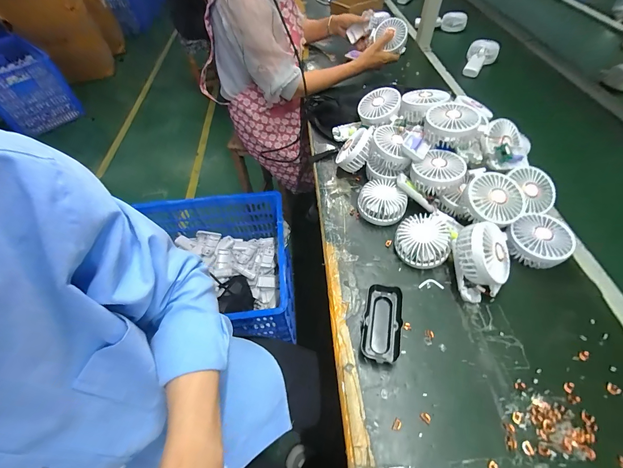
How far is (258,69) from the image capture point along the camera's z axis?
2.405 feet

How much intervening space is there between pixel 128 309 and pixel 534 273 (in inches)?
21.96

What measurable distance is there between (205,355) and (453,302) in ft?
1.18

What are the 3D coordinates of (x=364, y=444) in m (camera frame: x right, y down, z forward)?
(0.063, 0.252, 0.342)

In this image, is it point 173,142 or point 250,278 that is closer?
point 250,278

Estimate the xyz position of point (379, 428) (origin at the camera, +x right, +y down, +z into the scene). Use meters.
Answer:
(0.083, 0.240, 0.353)

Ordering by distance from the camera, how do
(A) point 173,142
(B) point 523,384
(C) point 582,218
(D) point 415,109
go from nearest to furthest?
(B) point 523,384
(D) point 415,109
(C) point 582,218
(A) point 173,142

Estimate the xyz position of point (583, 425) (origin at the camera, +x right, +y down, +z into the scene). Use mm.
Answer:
(318, 223, 334)

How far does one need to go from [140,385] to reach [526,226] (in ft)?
1.90

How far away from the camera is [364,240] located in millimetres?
517

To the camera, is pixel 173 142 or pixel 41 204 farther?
pixel 173 142

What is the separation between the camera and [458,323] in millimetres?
422

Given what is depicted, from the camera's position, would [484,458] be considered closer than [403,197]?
Yes

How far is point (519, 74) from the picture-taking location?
34.82 inches

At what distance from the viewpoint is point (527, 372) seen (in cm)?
37.5

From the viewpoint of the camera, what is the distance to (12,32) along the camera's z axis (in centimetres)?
170.2

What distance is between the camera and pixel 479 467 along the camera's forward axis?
0.32m

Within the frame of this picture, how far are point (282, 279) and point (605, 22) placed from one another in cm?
146.4

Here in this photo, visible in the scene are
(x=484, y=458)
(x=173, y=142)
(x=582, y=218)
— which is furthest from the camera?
(x=173, y=142)

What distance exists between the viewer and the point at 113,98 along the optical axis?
77.66 inches

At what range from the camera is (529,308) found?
420 mm

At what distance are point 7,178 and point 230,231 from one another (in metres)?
0.97

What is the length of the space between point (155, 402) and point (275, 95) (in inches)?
28.64
